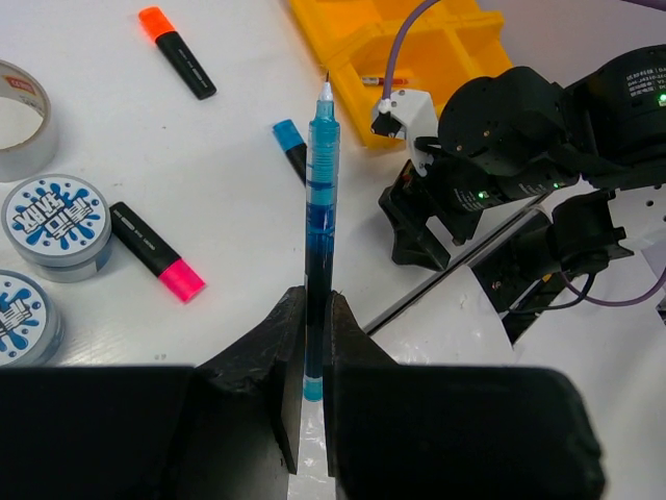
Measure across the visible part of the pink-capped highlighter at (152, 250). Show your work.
Actual size: about 2.5 cm
Opposite edges: (142, 261), (164, 240)
Size in the image = sqrt((164 - 142)^2 + (261 - 240)^2) = 30 px
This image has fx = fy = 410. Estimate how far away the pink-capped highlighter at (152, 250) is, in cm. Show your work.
Depth = focal length * actual size / size in the image = 410 * 2.5 / 30 = 34.2 cm
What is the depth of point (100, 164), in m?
0.368
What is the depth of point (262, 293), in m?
0.402
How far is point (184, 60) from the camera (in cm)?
42.0
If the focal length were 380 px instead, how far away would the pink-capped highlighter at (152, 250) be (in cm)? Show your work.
Depth = focal length * actual size / size in the image = 380 * 2.5 / 30 = 31.7 cm
